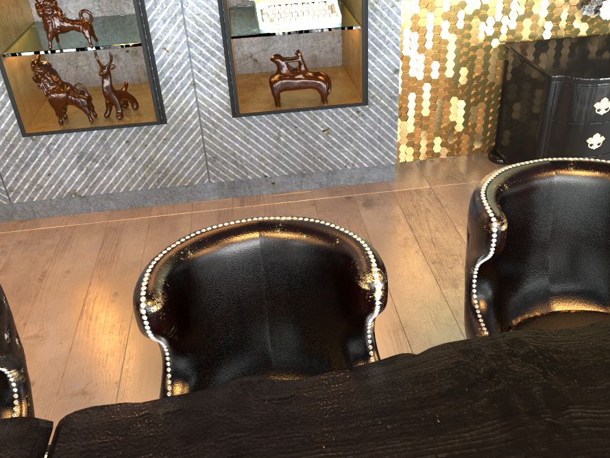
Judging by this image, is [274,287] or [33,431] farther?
[274,287]

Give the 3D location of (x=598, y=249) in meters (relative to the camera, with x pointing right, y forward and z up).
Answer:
(0.74, 1.52, -0.05)

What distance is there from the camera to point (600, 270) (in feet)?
5.02

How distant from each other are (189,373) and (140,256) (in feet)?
6.39

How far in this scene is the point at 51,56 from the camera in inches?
142

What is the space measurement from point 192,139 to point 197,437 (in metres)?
2.49

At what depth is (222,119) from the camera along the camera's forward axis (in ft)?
10.9

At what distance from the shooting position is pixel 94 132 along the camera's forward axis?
3.28 m

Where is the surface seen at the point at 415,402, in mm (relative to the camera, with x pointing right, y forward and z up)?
(202, 1107, -316)

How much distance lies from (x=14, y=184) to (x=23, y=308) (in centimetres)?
86

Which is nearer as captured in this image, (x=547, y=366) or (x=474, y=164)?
(x=547, y=366)

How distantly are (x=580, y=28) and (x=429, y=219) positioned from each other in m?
1.51

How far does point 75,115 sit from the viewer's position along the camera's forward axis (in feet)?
11.0

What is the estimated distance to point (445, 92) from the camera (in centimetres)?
369

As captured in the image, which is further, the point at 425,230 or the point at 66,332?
the point at 425,230

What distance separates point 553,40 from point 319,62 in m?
1.40

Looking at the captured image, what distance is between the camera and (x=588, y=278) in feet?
5.07

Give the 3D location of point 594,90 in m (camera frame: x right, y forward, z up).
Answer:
(1.45, 2.99, 0.69)

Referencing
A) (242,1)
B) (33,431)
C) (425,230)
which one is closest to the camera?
(33,431)

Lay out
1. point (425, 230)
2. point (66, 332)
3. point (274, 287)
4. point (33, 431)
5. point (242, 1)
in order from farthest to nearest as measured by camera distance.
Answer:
point (242, 1) → point (425, 230) → point (66, 332) → point (274, 287) → point (33, 431)

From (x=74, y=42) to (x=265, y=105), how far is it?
1.02 meters

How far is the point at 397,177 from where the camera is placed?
3734 mm

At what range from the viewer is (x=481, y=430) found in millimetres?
1048
